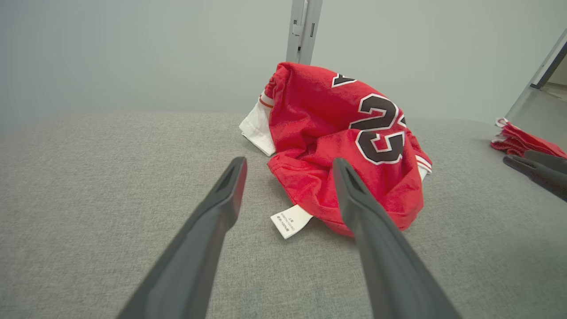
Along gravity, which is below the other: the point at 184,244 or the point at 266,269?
The point at 266,269.
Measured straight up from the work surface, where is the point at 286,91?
Approximately 8.8 cm.
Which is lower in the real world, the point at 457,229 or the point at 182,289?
The point at 457,229.
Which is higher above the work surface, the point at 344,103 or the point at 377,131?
The point at 344,103.
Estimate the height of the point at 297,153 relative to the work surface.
Approximately 1.9 cm.
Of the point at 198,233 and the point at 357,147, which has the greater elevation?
The point at 198,233.
